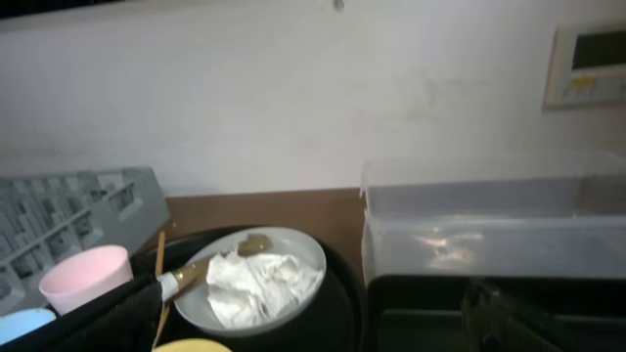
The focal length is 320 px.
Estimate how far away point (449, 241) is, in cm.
30.1
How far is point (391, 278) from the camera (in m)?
0.32
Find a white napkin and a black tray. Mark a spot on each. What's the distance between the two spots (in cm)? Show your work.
White napkin: pixel (261, 282), depth ≈ 33.2 cm
Black tray: pixel (327, 329), depth ≈ 32.1 cm
Offset in the image plane ≈ 8.1 cm
Depth offset = 33.2 - 32.1 = 1.1 cm
Distance = √(offset in the image plane² + depth offset²) = √(8.1² + 1.1²) = 8.2 cm
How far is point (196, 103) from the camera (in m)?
0.61
